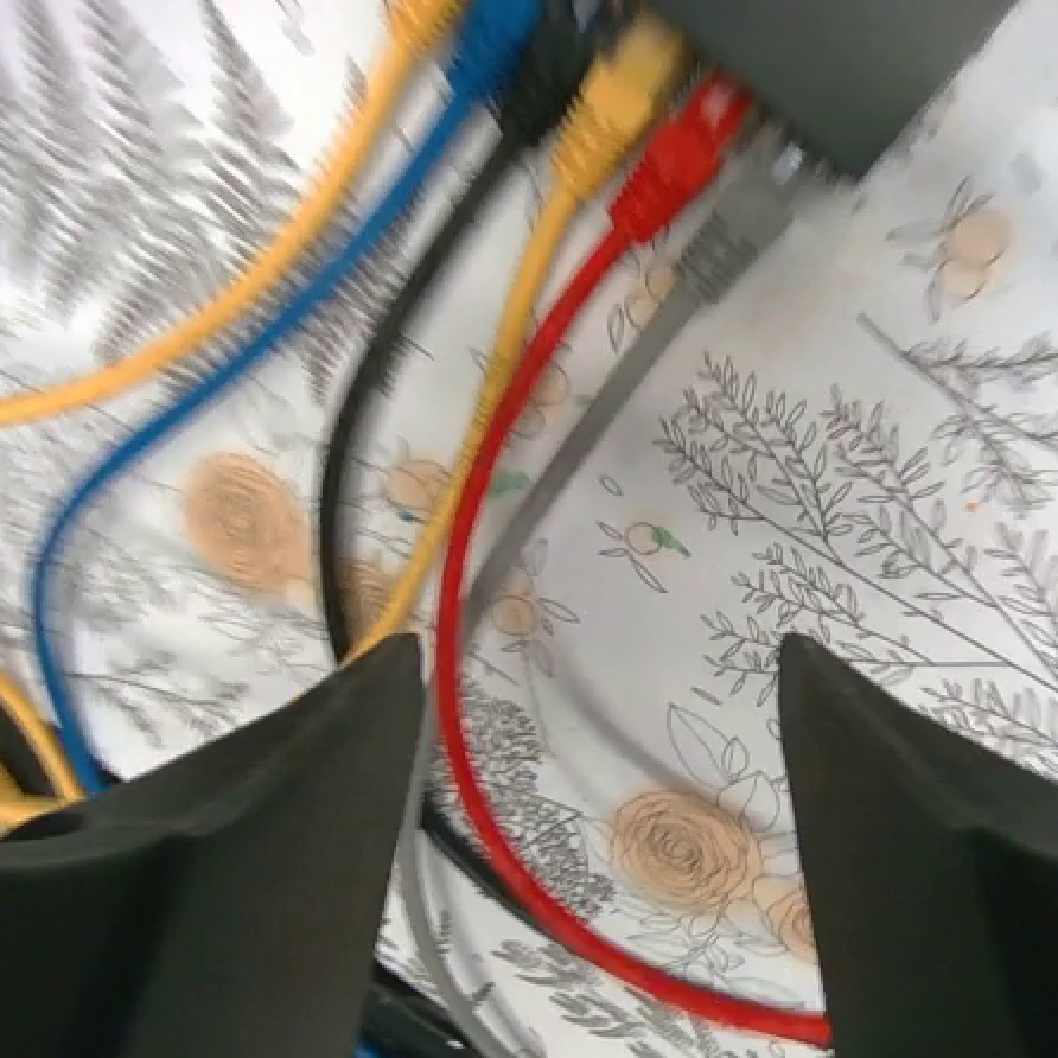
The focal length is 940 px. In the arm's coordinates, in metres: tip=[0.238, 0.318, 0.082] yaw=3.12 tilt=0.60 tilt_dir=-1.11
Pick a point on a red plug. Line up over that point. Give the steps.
Red plug: at (682, 160)
Spot straight below the gripper: (696, 519)
Offset right in the picture ≈ -0.001 m
Offset up in the picture ≈ 0.076 m
Picture right, in the arm's axes = (cos(yaw), sin(yaw)) = (cos(3.12), sin(3.12)) = (-1.000, 0.022)
Picture up, in the arm's axes = (-sin(yaw), cos(yaw)) = (-0.022, -1.000)
Move = offset right × picture right + offset up × picture up = -0.001 × (-1.000, 0.022) + 0.076 × (-0.022, -1.000) = (-0.001, -0.076) m
Goal = tip + move = (0.238, 0.318) + (-0.001, -0.076) = (0.237, 0.242) m
Distance to move = √((-0.001)² + (-0.076)²) = 0.076 m
Lined up to begin with (within 0.02 m)? 0.076 ≥ 0.02, so no
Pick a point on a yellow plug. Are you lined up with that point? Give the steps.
Yellow plug: at (634, 81)
Spot straight below the gripper: (696, 519)
Offset right in the picture ≈ -0.010 m
Offset up in the picture ≈ 0.090 m
Picture right, in the arm's axes = (cos(yaw), sin(yaw)) = (cos(3.12), sin(3.12)) = (-1.000, 0.022)
Picture up, in the arm's axes = (-sin(yaw), cos(yaw)) = (-0.022, -1.000)
Move = offset right × picture right + offset up × picture up = -0.010 × (-1.000, 0.022) + 0.090 × (-0.022, -1.000) = (0.008, -0.090) m
Goal = tip + move = (0.238, 0.318) + (0.008, -0.090) = (0.246, 0.228) m
Distance to move = √(0.008² + (-0.090)²) = 0.090 m
Lined up (within 0.02 m)? 0.090 ≥ 0.02, so no
